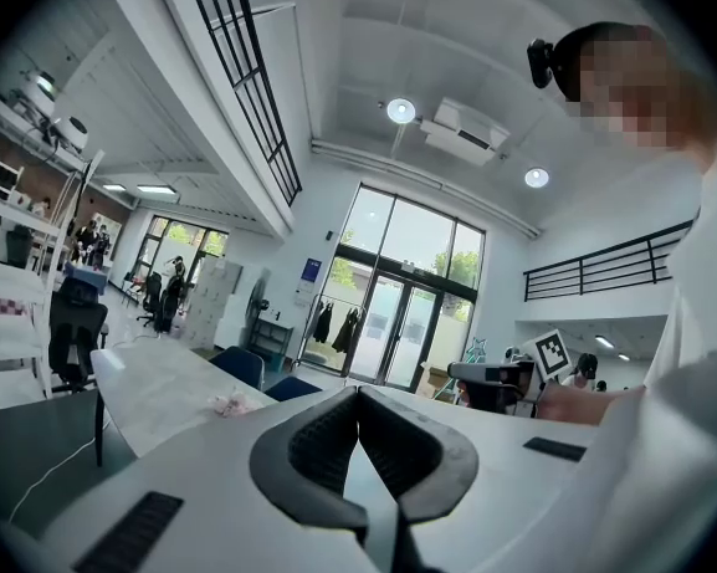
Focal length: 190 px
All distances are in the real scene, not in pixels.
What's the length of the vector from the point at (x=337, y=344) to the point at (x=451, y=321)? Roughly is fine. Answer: 279 centimetres
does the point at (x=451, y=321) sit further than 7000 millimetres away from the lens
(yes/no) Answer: no
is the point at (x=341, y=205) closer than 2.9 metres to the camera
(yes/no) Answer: no
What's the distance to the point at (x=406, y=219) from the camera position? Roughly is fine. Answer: 458 centimetres
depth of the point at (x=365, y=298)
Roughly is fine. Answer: 410 centimetres
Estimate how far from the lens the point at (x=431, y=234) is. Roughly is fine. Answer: 457 centimetres
